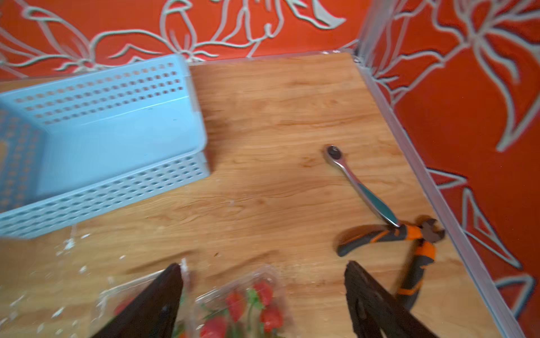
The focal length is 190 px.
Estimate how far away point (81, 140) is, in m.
0.351
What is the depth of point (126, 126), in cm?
36.8
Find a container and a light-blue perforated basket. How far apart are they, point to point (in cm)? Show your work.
Container: at (233, 311), depth ≈ 23.0 cm
Light-blue perforated basket: at (104, 135), depth ≈ 35.7 cm
Difference across the image ≈ 34.4 cm
Depth difference = 35.7 − 23.0 = 12.7 cm
Straight-line distance = √(difference across the image² + depth difference²) = √(34.4² + 12.7²) = 36.7 cm
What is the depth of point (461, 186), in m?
0.301
